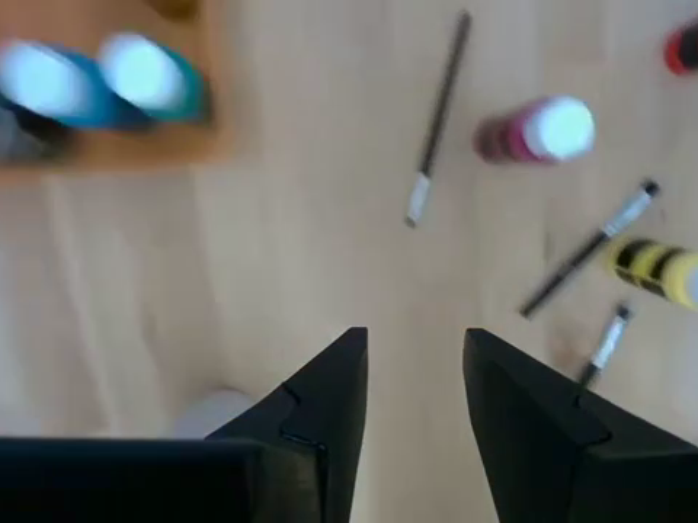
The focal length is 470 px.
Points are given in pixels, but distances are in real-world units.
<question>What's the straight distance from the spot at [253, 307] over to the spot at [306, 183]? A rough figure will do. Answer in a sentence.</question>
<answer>The real-world distance between the spot at [253, 307] and the spot at [306, 183] is approximately 9 centimetres.</answer>
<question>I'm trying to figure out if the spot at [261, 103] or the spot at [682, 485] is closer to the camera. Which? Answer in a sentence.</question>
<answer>When the spot at [261, 103] and the spot at [682, 485] are compared by distance to the camera, the closer is the spot at [682, 485].</answer>
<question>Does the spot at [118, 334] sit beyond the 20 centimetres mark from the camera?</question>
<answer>yes</answer>
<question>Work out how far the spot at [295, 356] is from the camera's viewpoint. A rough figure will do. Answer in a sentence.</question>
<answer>In camera coordinates, the spot at [295, 356] has a depth of 34 centimetres.</answer>
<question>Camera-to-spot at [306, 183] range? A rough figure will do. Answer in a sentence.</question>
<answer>The camera's distance to the spot at [306, 183] comes out to 32 centimetres.</answer>
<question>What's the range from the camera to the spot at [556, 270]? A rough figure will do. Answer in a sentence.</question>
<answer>Looking through the camera, the spot at [556, 270] is about 34 centimetres away.</answer>
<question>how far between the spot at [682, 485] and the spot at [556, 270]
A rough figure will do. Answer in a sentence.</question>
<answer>Measured point to point, the spot at [682, 485] and the spot at [556, 270] are 32 centimetres apart.</answer>
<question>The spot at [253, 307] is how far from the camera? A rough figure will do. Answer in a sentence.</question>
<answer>The camera's distance to the spot at [253, 307] comes out to 33 centimetres.</answer>
